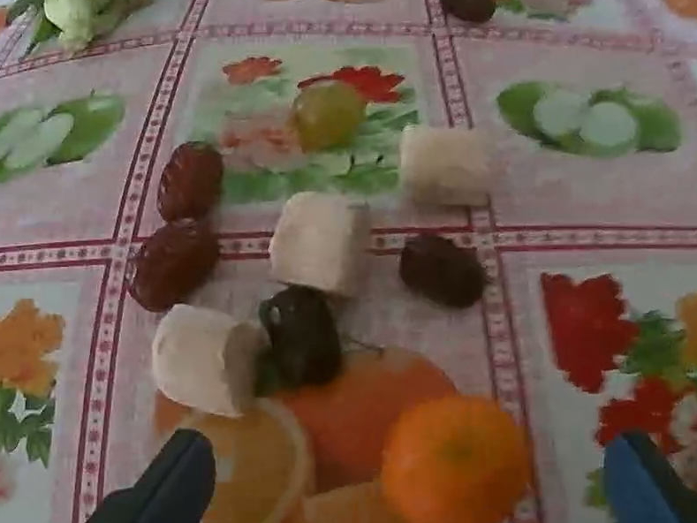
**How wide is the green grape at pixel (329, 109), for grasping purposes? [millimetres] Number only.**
26

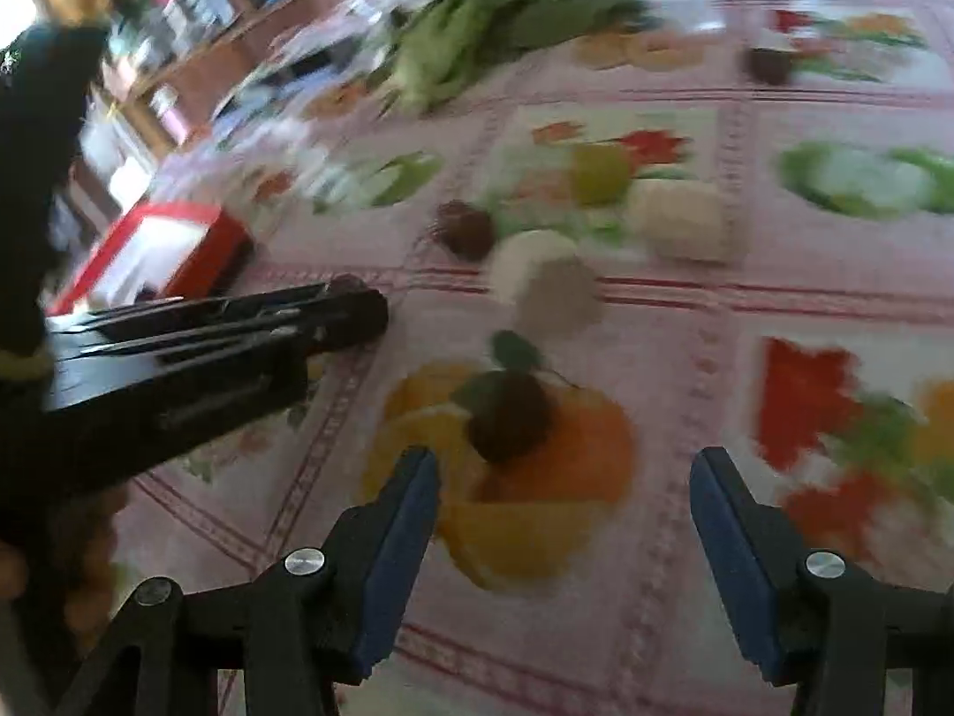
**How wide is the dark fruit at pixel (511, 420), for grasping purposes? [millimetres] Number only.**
22

